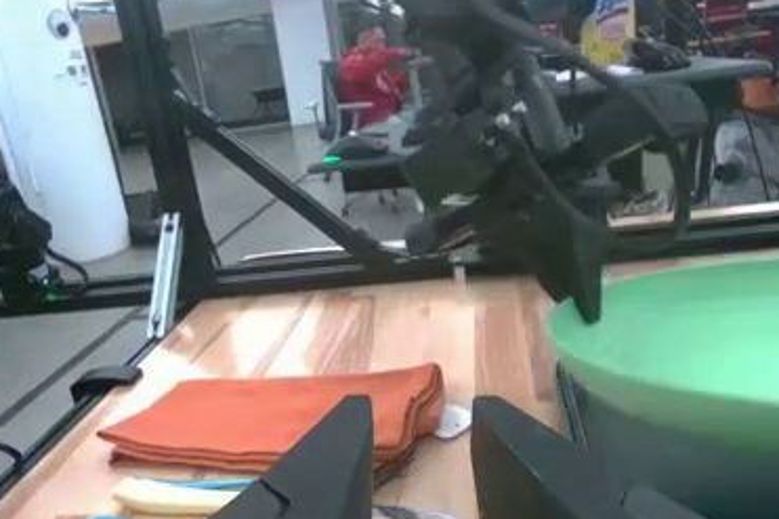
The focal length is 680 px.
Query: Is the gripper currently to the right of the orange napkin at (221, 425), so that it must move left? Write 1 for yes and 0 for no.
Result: 1
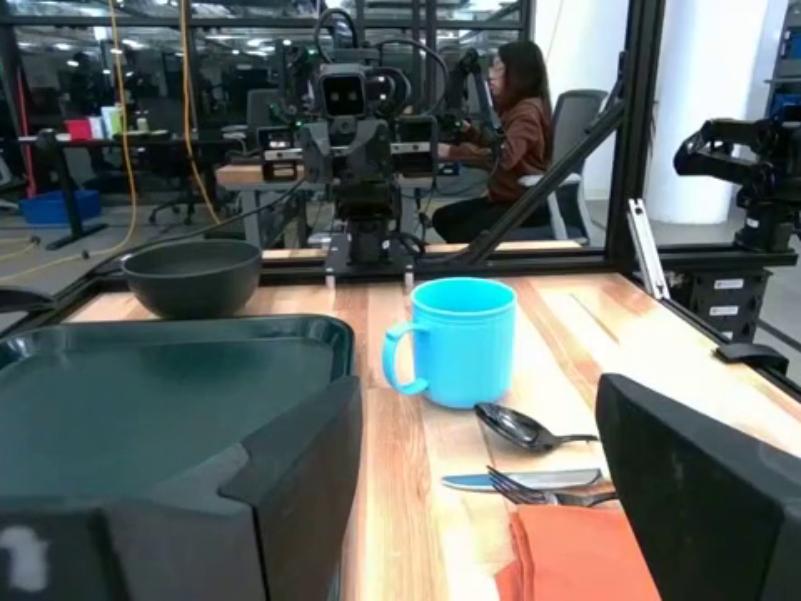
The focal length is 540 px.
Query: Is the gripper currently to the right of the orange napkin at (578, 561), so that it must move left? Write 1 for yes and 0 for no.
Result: 0
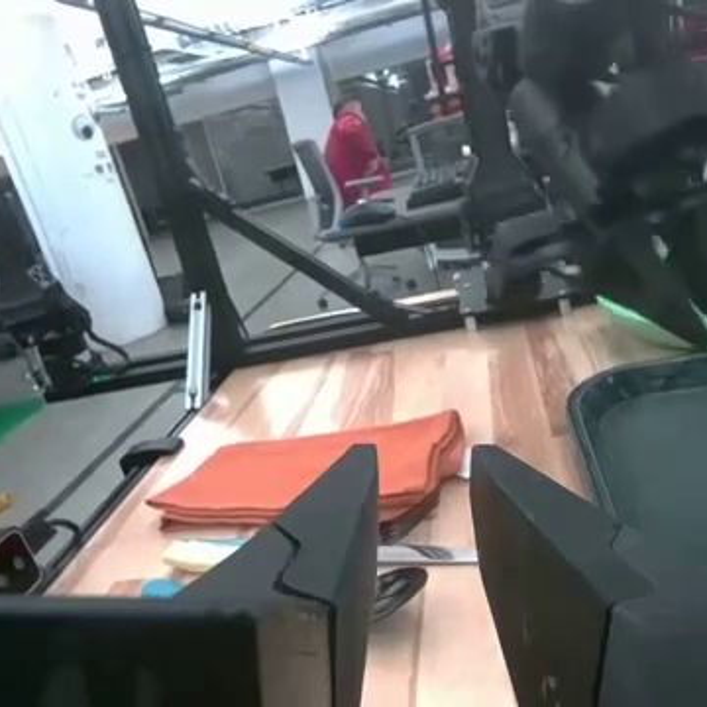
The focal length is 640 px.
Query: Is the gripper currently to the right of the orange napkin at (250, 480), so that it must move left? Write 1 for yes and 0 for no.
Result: 1
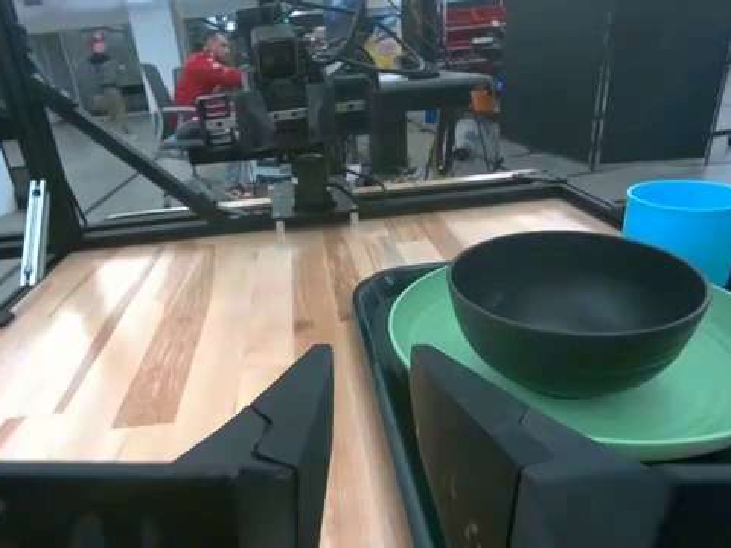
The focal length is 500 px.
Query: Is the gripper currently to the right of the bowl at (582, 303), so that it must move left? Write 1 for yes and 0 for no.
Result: 0
